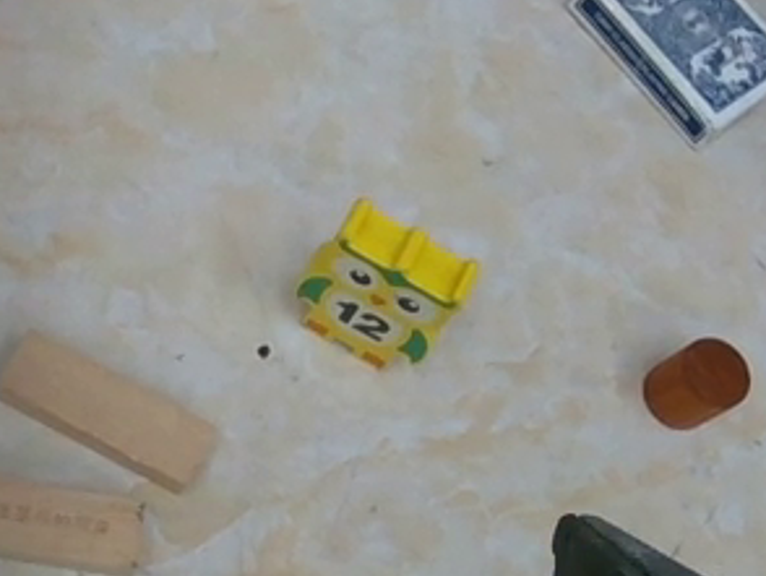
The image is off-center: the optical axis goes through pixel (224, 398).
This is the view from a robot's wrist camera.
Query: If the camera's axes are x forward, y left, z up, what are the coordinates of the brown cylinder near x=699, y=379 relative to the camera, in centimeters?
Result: (42.7, -18.1, 0.7)
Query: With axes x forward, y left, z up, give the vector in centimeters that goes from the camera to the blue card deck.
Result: (50.3, -20.1, 17.0)
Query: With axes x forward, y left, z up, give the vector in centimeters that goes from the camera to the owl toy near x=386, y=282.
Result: (38.3, -5.5, 3.9)
